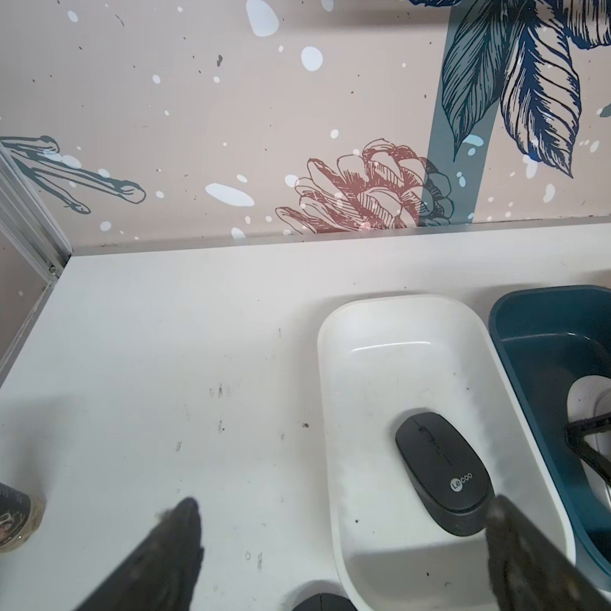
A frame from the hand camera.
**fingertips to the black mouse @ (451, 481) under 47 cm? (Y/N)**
Y

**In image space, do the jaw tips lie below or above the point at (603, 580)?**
above

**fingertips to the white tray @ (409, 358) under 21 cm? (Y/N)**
N

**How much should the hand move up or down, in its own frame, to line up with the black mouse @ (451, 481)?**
down 15.8 cm

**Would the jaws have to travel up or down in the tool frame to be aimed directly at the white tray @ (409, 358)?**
down

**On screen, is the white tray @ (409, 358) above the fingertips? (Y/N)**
Y

